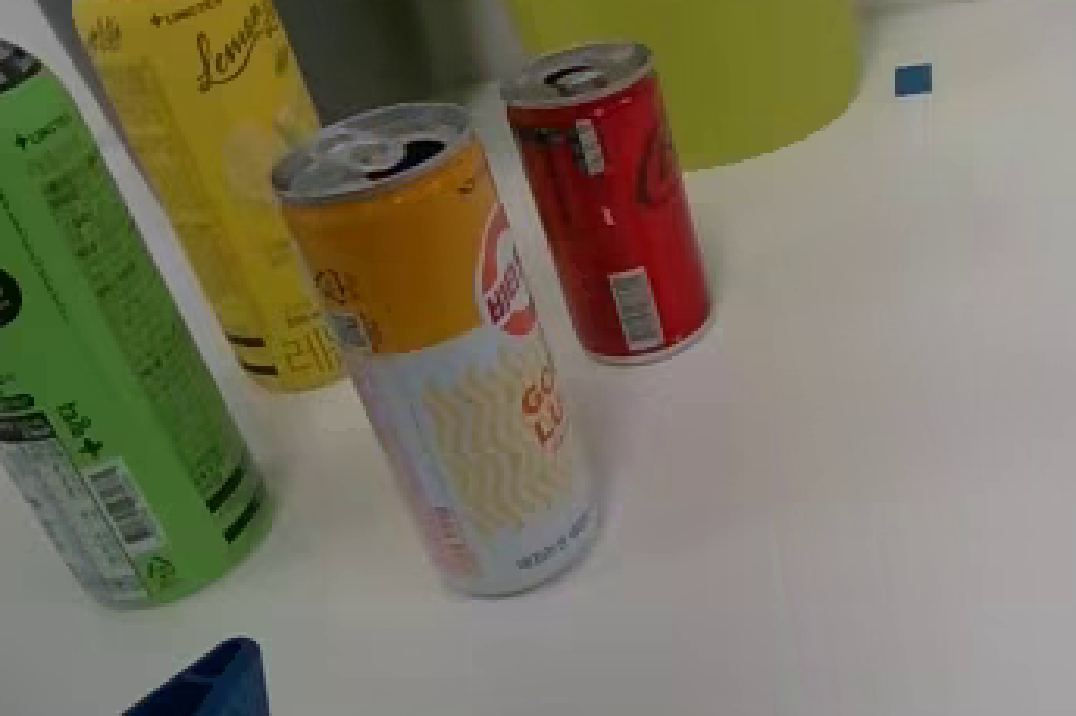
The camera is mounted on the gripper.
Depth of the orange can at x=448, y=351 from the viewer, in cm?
31 centimetres
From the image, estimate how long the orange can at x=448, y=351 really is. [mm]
140 millimetres
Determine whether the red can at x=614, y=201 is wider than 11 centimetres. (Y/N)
N
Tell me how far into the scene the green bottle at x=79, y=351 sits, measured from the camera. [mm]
338 millimetres
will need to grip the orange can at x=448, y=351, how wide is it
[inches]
2 inches
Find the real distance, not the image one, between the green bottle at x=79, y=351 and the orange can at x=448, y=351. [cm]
11 centimetres
